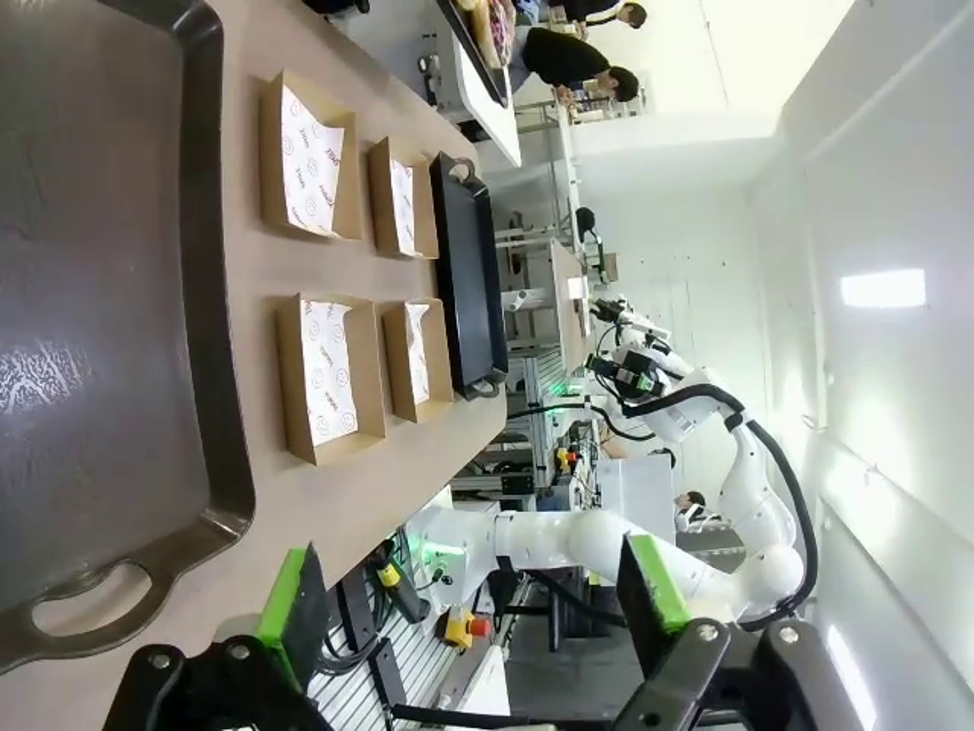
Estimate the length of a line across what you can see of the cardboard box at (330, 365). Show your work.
Actual size ≈ 15.3 cm
Opposite edges: (324, 294), (338, 459)
Apparent size = √((338 − 324)² + (459 − 294)²) = 166 px
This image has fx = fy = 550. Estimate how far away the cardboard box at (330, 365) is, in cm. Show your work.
Depth = focal length × actual size ÷ apparent size = 550 × 15.3 ÷ 166 = 50.7 cm
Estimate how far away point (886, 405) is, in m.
2.640
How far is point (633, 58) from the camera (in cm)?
382.2
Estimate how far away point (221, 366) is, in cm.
33.9
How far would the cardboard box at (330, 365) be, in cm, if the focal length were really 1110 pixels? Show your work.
Depth = focal length × actual size ÷ apparent size = 1110 × 15.3 ÷ 166 = 102.3 cm
